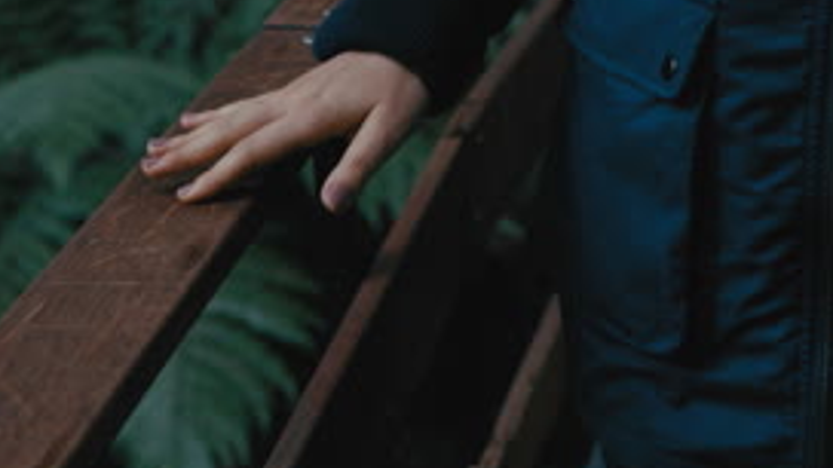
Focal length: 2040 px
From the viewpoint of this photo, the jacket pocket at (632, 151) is 115.3 centimetres away.
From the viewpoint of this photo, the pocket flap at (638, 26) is 112.9 centimetres away.
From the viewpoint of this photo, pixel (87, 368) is 105.1 centimetres away.
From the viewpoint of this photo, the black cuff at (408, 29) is 120.4 centimetres away.
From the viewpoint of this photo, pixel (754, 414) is 116.3 centimetres away.
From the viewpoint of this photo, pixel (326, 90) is 120.2 centimetres away.
